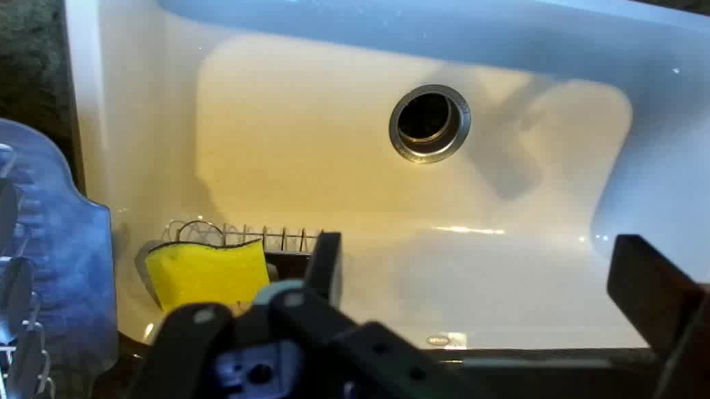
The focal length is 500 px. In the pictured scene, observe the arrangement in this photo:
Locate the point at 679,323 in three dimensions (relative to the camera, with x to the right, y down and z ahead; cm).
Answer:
(8.1, 3.1, 12.2)

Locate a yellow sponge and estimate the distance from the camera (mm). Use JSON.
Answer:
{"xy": [207, 273], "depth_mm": 551}

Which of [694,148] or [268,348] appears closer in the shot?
[268,348]

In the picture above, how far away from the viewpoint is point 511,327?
0.654 metres

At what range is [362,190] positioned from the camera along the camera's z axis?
2.290ft

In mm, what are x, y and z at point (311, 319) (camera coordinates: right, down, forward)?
(-9, 26, 109)

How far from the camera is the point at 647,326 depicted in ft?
0.447

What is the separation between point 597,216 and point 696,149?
183 mm

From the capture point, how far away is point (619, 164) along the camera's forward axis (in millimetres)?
725

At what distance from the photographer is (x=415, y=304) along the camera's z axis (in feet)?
2.148

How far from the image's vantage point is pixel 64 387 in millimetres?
487

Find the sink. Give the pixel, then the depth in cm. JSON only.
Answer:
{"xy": [418, 209], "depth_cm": 73.1}

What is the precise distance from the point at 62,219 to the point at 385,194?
40.5cm

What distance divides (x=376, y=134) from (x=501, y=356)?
325 mm

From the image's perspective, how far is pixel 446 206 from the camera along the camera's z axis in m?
0.736

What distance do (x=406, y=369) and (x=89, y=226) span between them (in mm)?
406

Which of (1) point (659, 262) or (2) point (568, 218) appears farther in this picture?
(2) point (568, 218)

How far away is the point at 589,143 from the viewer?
706mm

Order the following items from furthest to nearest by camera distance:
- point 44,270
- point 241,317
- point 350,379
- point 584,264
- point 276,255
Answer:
1. point 584,264
2. point 276,255
3. point 44,270
4. point 241,317
5. point 350,379
